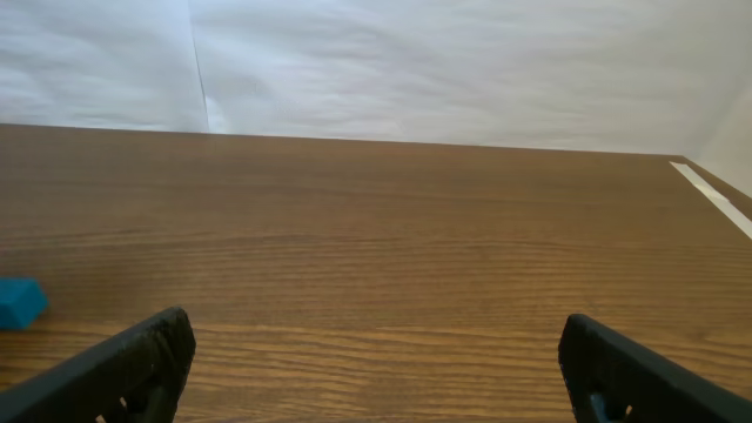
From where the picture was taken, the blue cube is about 11.2 inches away.
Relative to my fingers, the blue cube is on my left.
